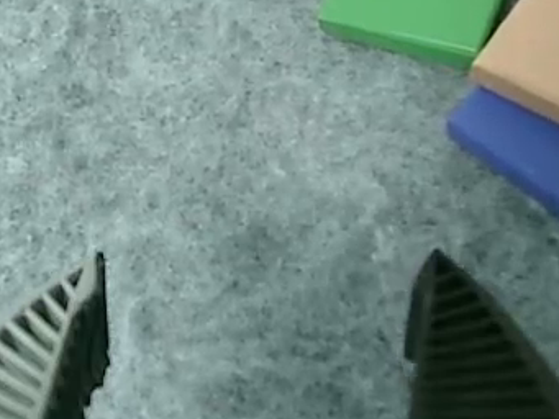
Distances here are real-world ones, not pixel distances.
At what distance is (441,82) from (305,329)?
0.061 meters

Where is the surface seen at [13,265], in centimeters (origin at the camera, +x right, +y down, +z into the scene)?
(-6.3, 1.4, 17.1)

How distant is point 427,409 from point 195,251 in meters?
0.079

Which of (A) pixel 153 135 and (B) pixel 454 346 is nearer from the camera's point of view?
(B) pixel 454 346

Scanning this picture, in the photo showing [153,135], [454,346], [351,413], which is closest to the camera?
[454,346]

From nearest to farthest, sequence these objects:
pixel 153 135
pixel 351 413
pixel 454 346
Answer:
pixel 454 346
pixel 351 413
pixel 153 135

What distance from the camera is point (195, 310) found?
0.160 meters

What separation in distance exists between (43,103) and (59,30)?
0.069 ft

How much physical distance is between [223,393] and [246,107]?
6.4 centimetres

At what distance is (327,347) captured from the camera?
154 mm

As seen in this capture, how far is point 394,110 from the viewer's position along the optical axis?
0.165 metres

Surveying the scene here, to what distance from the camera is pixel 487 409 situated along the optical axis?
9.5 cm

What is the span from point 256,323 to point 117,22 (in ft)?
0.277

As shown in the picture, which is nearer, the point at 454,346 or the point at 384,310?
the point at 454,346

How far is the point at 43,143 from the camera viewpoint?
0.178 meters

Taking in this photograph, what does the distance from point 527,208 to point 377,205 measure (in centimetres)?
2.8

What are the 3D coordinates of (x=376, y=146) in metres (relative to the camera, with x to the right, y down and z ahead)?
(0.021, -0.014, 0.163)

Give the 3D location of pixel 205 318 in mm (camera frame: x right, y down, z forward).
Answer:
(-16, 23, 159)

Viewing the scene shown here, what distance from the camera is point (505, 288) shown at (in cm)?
15.1

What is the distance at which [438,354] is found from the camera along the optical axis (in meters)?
0.105

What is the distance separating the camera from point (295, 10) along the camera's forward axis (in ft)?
0.576

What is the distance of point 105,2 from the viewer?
186mm
